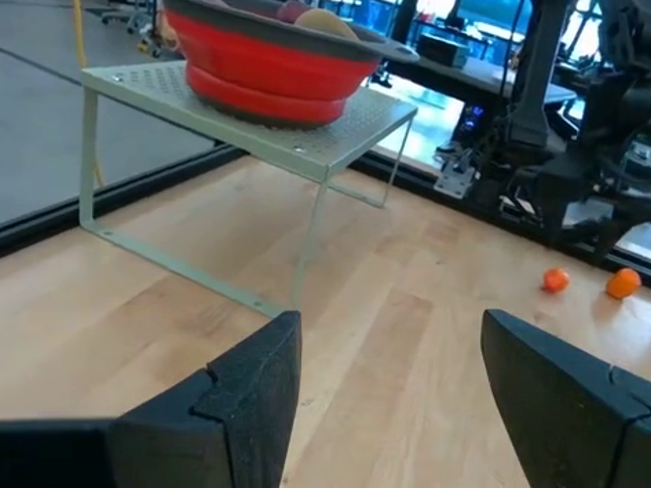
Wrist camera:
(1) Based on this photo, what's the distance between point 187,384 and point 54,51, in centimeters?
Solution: Around 458.2 cm.
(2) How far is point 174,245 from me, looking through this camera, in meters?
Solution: Around 0.460 m.
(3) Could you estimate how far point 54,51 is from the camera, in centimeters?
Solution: Around 375.8 cm.
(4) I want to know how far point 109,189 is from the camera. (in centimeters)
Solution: Around 49.5 cm.
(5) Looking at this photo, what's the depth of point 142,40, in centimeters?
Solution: Around 452.7 cm.
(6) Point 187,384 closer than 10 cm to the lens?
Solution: Yes.
